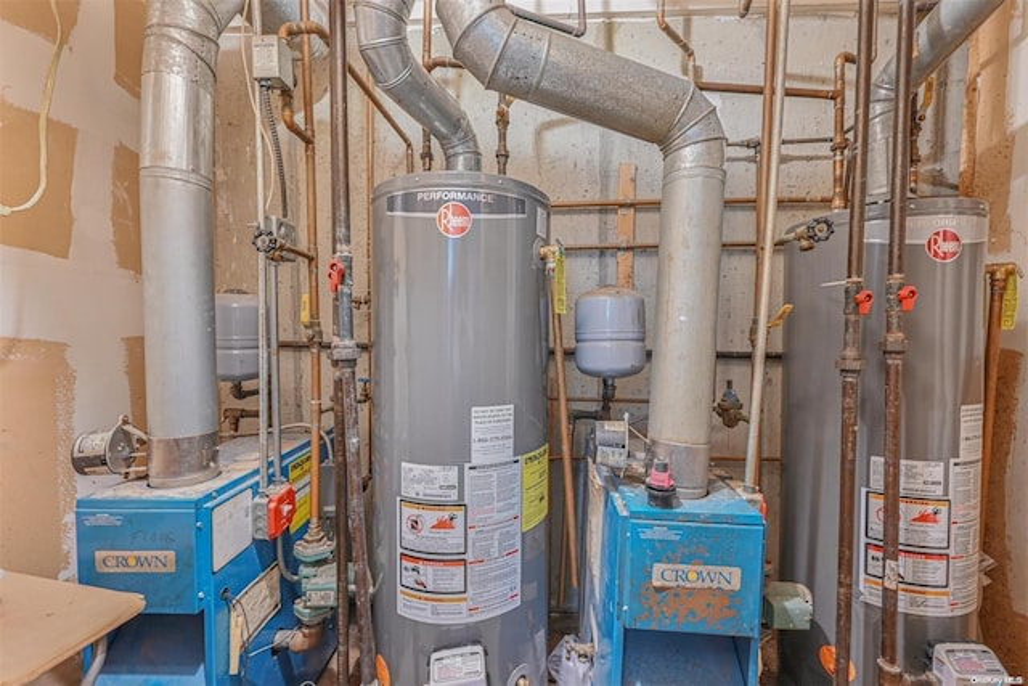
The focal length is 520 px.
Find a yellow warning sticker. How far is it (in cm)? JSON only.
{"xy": [535, 487], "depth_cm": 129.0}
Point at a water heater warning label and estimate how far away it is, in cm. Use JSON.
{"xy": [927, 542], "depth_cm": 118.5}
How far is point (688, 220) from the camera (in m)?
1.179
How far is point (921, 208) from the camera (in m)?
1.180
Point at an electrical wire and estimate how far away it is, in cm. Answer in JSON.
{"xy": [275, 148], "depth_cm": 136.9}
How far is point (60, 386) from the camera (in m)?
1.365
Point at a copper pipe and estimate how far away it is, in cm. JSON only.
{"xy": [368, 245], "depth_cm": 179.5}
